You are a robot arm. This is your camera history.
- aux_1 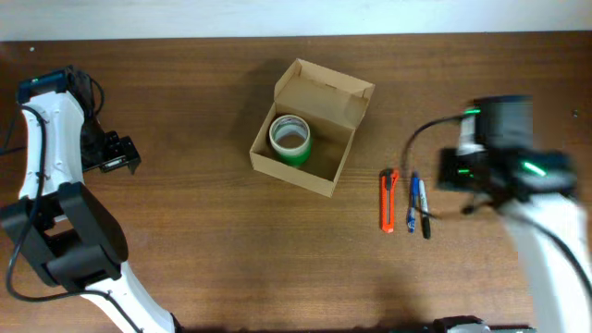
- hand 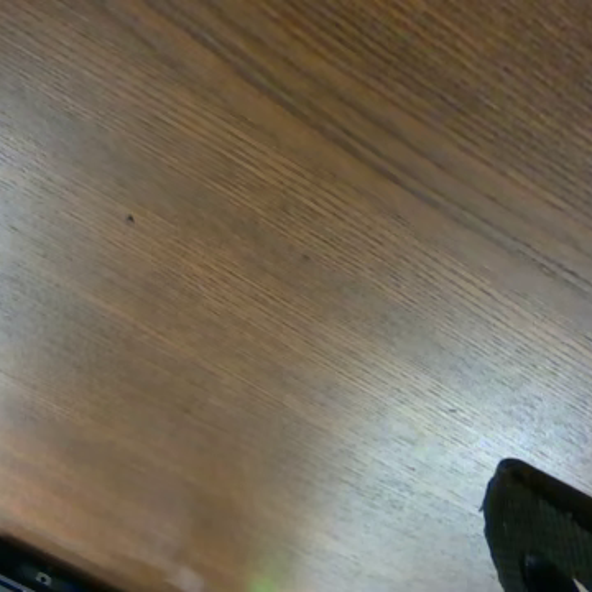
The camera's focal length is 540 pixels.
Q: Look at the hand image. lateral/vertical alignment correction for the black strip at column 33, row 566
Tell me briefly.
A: Roughly 5.0 inches to the left and 9.1 inches down.
